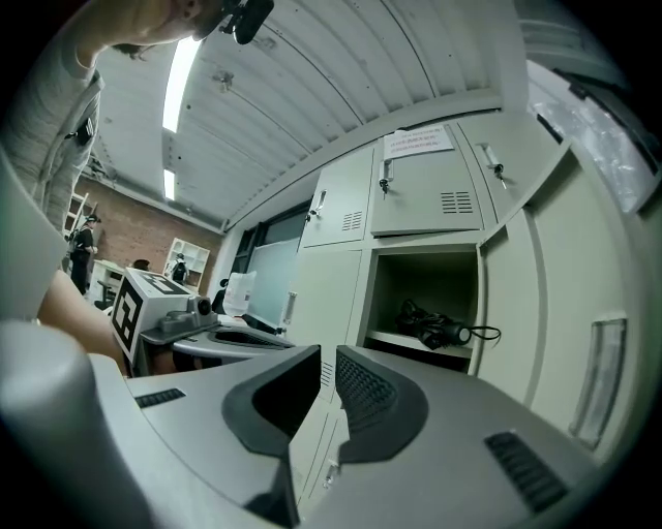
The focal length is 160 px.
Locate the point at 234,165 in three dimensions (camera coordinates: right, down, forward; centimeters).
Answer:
(-145.0, -155.6, 191.9)

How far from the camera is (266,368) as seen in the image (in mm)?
72

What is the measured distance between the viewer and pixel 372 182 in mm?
456

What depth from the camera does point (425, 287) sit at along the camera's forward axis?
58.8cm

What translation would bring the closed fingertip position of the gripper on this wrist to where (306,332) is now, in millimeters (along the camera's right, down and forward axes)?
(-63, 144, 349)

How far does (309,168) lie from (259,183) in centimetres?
114.8

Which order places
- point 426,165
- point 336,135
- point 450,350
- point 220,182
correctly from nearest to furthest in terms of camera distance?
1. point 450,350
2. point 426,165
3. point 336,135
4. point 220,182

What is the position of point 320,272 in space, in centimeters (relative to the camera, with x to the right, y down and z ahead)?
(-3.0, 1.4, 49.5)

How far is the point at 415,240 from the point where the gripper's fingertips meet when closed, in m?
0.32

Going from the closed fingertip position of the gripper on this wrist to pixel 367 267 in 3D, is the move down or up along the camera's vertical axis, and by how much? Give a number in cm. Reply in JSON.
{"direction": "up", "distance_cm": 5.5}

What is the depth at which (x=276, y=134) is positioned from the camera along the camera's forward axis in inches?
54.75

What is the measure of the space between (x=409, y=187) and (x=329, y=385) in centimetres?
54.9

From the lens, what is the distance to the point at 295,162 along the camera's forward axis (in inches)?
71.87

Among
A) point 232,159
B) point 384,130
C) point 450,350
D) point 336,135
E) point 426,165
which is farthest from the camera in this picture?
point 232,159

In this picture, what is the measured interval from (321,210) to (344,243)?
21.5 cm

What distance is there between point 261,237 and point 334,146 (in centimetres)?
259.3

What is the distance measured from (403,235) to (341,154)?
1.50 m

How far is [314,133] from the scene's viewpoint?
4.419 ft

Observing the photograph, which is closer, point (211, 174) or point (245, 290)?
point (245, 290)

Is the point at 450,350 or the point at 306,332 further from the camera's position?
the point at 306,332

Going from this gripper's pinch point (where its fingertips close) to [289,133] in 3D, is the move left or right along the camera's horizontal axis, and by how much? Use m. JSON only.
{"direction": "left", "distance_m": 0.435}

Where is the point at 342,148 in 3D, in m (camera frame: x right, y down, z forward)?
(0.134, -1.217, 1.363)

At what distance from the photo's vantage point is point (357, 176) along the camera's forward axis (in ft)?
1.69

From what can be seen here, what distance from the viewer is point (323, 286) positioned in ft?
1.54

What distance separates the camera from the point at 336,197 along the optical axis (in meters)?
0.55

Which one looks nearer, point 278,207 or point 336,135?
point 336,135

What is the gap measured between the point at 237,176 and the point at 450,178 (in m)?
2.92
